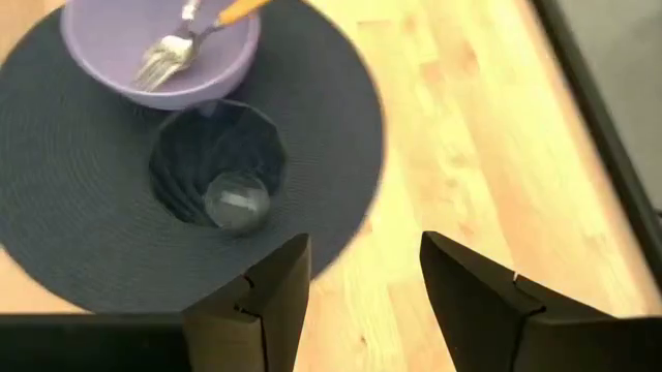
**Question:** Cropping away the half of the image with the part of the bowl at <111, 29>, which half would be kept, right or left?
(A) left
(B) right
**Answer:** B

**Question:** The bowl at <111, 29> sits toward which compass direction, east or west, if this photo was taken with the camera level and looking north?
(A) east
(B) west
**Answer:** B

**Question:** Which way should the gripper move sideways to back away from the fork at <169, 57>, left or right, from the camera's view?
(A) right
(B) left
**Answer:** A

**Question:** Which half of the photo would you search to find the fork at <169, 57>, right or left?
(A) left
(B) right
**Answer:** A

